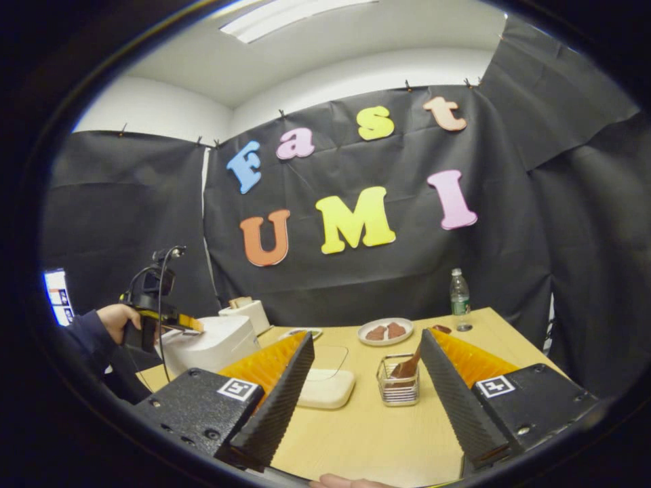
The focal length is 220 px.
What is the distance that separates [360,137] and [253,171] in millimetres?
701

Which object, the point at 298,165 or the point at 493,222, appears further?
the point at 298,165

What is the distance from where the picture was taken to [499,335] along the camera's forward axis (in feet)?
1.396

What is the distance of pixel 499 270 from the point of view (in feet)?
2.407

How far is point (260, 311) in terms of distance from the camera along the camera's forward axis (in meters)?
0.999

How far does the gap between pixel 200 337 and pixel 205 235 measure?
38.40 inches

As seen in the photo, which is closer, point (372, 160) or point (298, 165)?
point (372, 160)

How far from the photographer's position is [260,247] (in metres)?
1.197

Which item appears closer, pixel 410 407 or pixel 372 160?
pixel 410 407

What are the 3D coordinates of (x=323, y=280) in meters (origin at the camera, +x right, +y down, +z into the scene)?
(-0.014, 0.199, 1.028)

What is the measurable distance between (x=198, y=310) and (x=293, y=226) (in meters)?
0.791

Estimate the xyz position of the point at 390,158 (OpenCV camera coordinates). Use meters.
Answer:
(0.310, -0.496, 0.992)

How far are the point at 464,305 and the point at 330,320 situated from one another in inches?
24.56

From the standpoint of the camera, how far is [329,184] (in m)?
1.083

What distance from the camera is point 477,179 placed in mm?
783

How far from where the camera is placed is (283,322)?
107.2 centimetres

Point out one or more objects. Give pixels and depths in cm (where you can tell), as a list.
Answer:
- water bottle (460, 299)
- wooden table (374, 434)
- wire chopstick holder (397, 388)
- cooker (209, 343): 44.0 cm

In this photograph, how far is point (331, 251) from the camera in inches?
40.98
